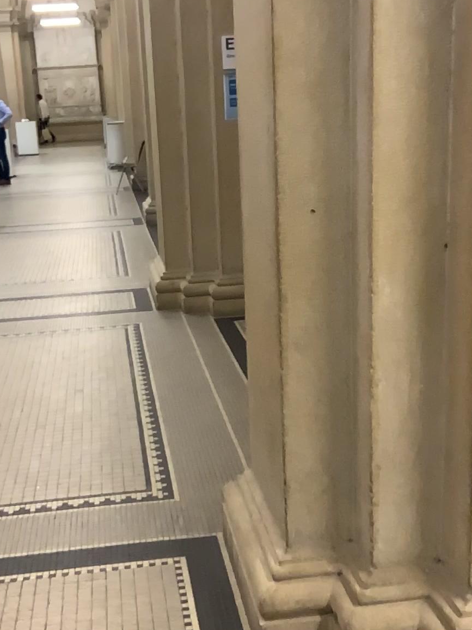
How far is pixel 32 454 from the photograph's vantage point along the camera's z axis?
3.74m

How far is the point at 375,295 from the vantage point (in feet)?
6.79

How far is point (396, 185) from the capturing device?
1.99 m

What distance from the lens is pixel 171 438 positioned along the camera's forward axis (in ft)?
12.6

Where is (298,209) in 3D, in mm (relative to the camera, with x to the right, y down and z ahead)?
(149, -253, 2119)

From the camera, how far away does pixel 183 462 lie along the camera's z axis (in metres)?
3.58

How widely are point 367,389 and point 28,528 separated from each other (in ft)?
5.01

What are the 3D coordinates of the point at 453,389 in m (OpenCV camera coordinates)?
(0.50, 0.17, 2.06)

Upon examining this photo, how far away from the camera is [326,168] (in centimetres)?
213

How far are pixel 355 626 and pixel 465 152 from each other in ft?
3.86

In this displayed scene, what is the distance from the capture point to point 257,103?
218 centimetres

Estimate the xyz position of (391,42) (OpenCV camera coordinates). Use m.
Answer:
(0.34, -0.59, 1.92)

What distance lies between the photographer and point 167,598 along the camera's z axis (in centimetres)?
261

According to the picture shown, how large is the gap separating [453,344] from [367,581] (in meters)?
0.67

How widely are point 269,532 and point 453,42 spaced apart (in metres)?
1.37

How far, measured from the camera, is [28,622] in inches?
99.0

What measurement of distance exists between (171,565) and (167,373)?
201 cm
